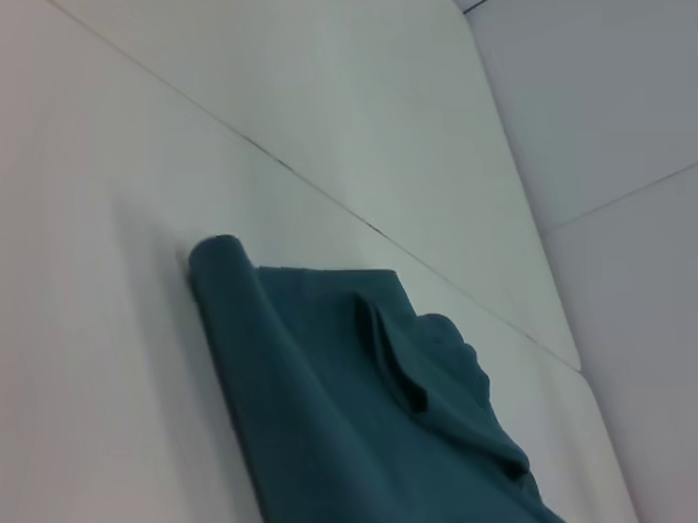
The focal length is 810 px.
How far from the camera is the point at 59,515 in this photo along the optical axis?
260 millimetres

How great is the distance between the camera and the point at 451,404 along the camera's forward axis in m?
0.506

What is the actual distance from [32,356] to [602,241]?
81.2cm

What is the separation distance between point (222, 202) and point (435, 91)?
1.692 ft

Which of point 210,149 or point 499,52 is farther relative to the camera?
point 499,52

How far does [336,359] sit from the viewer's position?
43.5cm

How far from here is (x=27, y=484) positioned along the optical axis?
25.4 cm

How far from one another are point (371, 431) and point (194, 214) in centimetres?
14.4

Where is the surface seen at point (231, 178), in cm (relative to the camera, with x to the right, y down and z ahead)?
(-6.3, -4.5, 43.7)

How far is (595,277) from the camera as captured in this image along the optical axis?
3.181 feet

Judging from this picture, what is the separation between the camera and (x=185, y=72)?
0.443 metres

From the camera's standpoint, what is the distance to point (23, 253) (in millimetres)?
290

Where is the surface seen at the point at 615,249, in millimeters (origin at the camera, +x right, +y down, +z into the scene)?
(311, -14, 962)

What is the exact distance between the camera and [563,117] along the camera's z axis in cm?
105.0

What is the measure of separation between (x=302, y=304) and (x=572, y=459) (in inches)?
16.80

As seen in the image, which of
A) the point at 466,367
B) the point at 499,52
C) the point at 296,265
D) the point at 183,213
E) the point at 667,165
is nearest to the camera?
the point at 183,213

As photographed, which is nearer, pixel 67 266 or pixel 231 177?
pixel 67 266

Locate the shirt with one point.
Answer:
(357,440)
